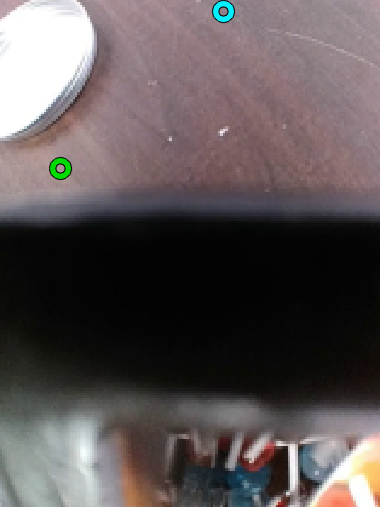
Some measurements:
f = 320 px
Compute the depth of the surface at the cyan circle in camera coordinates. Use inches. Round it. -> Depth: 5 in.
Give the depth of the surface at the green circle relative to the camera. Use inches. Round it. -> 5 in or so.
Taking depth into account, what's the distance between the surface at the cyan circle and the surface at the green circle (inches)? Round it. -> 4 in or so.
